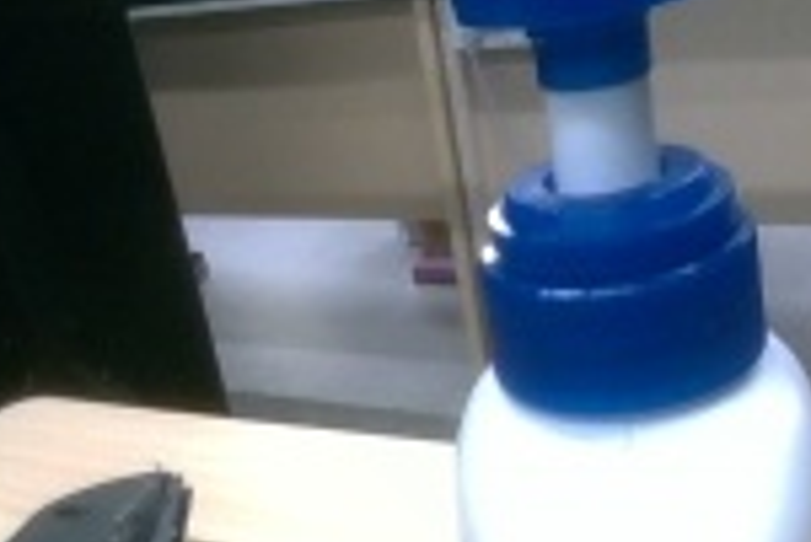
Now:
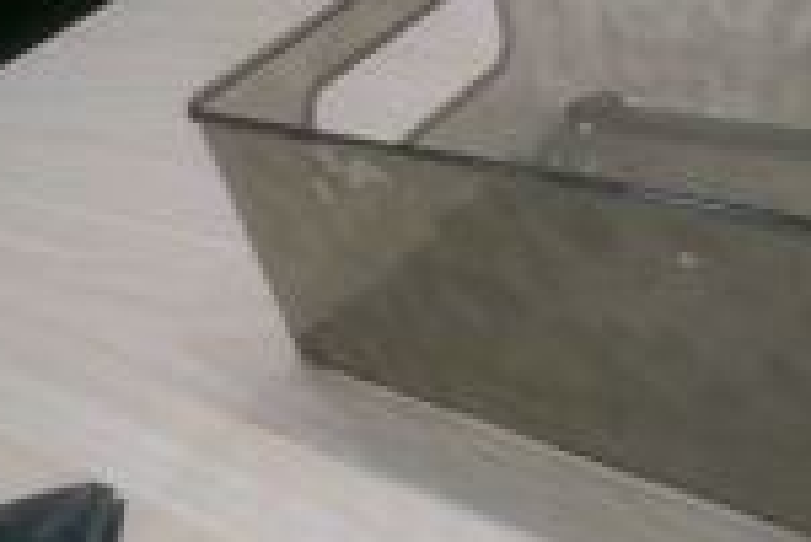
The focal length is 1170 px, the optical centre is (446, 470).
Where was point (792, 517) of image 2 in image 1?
out of view
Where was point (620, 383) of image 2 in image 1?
out of view
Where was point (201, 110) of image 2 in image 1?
out of view
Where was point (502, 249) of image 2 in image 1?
out of view
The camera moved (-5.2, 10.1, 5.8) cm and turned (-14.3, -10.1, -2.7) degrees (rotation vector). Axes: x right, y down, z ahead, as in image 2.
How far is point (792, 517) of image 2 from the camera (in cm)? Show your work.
Match in image 1: out of view, so can't triangulate
Depth ≈ 23.4 cm
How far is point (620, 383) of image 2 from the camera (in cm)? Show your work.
Match in image 1: out of view, so can't triangulate
Depth ≈ 23.8 cm
